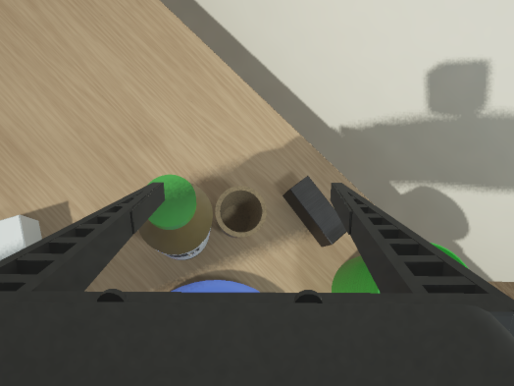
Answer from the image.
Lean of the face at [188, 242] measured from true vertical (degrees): 21
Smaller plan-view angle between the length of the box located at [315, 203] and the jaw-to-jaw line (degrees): 52
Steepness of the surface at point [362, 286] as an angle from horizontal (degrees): 88
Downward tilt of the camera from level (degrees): 73
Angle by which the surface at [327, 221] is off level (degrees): 0
